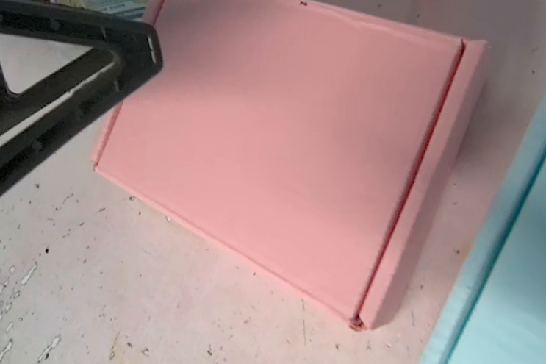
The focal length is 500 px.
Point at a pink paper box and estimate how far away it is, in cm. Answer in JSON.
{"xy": [291, 133], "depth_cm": 19.8}
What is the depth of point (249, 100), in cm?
21.0
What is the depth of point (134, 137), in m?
0.234
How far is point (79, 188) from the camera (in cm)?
30.4
